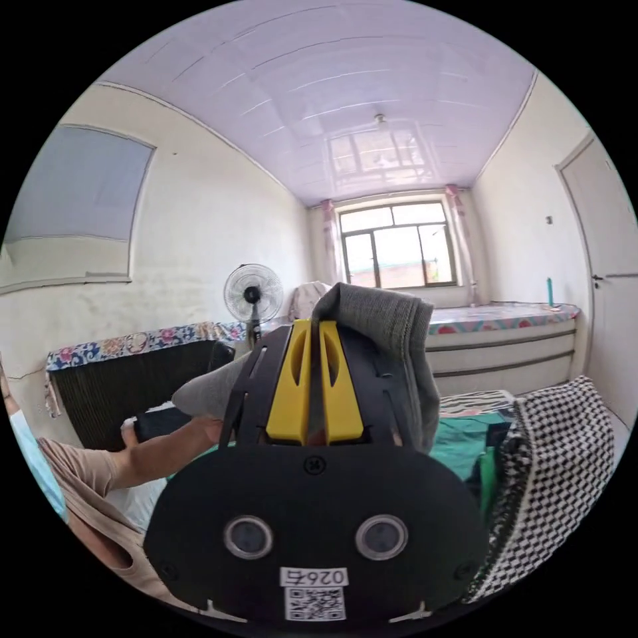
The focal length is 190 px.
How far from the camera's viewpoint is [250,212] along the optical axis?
293.2cm

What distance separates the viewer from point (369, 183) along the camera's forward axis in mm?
3915

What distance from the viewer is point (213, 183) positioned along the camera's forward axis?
7.040 feet

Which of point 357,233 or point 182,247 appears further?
point 357,233

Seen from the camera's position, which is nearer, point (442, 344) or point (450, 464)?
point (450, 464)

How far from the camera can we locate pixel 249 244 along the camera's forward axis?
2930 mm

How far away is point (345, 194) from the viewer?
14.349 ft

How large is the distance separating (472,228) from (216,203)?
575.9 cm

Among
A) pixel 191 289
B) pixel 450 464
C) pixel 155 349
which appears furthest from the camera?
pixel 191 289

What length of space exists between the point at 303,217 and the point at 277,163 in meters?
1.738

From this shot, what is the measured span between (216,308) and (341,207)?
4373 mm

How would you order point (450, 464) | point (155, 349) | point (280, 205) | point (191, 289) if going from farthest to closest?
point (280, 205) → point (191, 289) → point (155, 349) → point (450, 464)

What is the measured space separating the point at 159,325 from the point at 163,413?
0.932 m

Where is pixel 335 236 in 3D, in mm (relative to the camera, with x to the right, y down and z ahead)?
(462, -2321, 4595)

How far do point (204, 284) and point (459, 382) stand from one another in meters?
3.667

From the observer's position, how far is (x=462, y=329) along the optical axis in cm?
201.4

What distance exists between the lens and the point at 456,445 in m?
0.850

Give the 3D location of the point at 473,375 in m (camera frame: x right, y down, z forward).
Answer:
(2.136, 0.693, 1.979)

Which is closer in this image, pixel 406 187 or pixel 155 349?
pixel 155 349

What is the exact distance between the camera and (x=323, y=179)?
3.747 metres

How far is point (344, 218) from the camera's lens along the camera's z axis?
15.726 feet

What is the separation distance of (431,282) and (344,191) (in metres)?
3.370

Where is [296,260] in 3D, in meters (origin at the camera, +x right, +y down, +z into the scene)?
(-0.512, -1.535, 4.242)
